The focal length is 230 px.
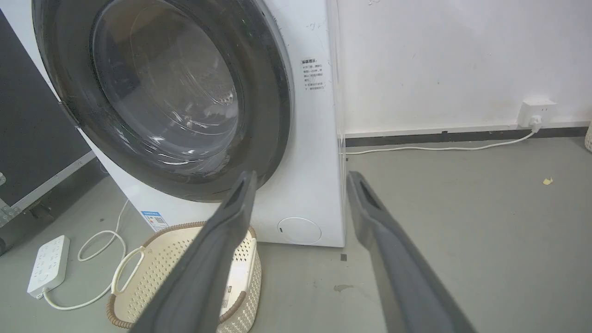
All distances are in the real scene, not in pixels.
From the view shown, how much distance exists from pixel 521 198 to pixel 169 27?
973 millimetres

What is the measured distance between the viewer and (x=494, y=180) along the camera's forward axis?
715mm

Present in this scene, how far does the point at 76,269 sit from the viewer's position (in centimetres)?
72.0

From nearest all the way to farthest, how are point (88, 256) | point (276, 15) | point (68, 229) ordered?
1. point (276, 15)
2. point (88, 256)
3. point (68, 229)

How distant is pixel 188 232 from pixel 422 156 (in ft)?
2.807

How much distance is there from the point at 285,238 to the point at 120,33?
22.16 inches

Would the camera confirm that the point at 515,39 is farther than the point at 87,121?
Yes

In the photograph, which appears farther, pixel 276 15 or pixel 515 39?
pixel 515 39

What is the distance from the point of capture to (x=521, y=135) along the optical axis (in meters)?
0.826

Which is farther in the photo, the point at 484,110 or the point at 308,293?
the point at 484,110

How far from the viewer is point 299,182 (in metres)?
0.483

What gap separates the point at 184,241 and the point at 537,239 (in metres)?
0.905

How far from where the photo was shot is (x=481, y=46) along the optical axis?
2.328 feet

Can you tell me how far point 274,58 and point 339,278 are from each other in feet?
1.696

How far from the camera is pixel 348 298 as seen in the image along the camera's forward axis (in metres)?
0.518

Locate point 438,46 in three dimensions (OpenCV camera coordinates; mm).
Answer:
(481, -395, 736)

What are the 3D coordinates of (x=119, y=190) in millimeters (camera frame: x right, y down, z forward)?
(-851, 128, 1086)

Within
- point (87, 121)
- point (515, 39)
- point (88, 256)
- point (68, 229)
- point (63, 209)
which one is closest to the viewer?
point (87, 121)

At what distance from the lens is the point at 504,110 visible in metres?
0.805

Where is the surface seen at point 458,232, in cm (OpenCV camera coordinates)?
(44.3, 18.3, 59.8)

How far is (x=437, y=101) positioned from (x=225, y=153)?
811mm

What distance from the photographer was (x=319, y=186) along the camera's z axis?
1.568 ft

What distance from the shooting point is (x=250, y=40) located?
11.64 inches
